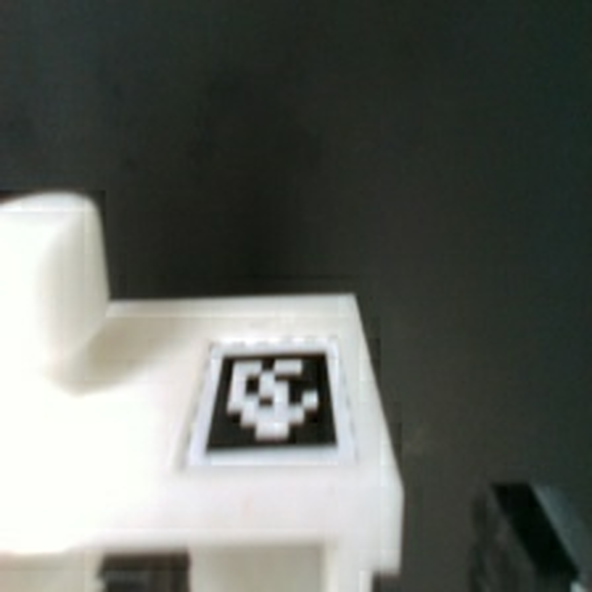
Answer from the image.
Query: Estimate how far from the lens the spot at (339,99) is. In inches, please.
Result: 5.1
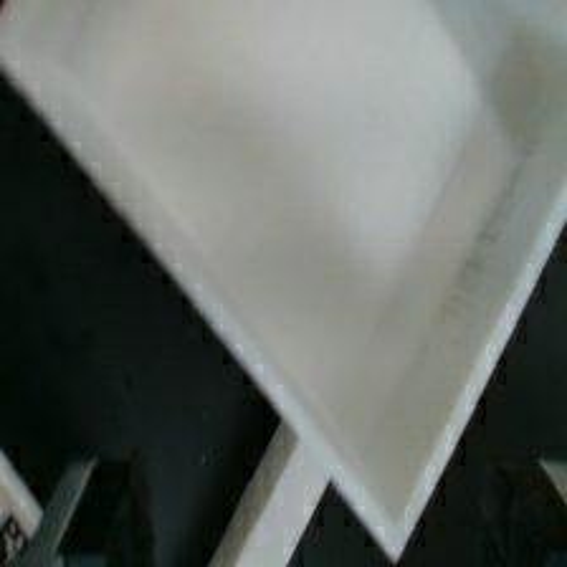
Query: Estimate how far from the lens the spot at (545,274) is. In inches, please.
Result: 9.5
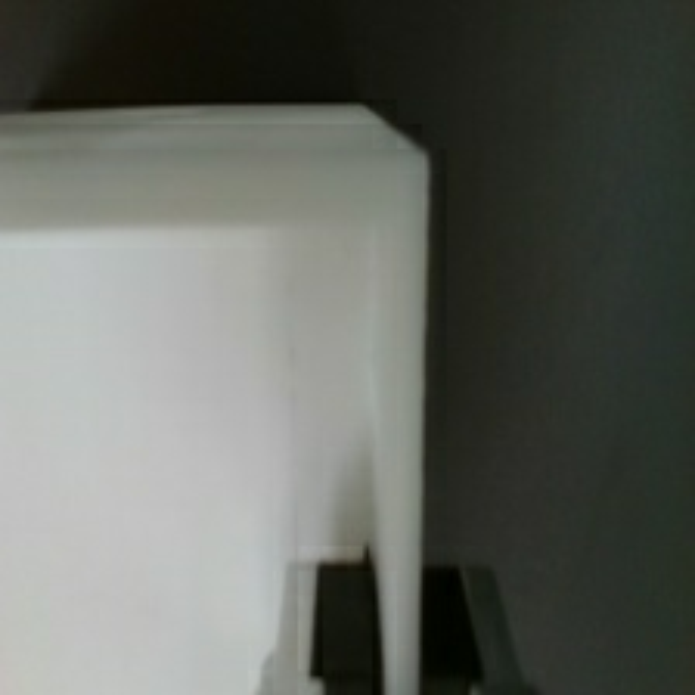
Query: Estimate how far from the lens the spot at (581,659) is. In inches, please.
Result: 8.2
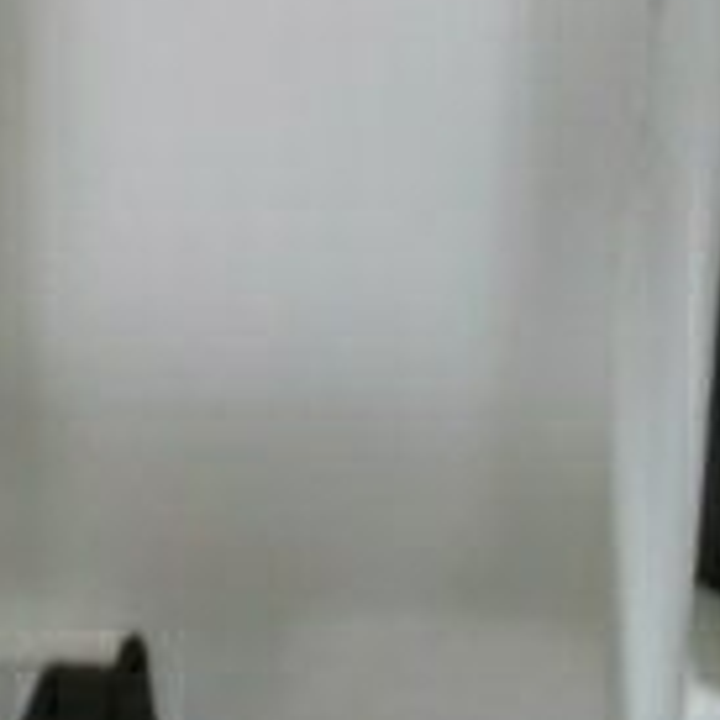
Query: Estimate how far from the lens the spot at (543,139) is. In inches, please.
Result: 7.8
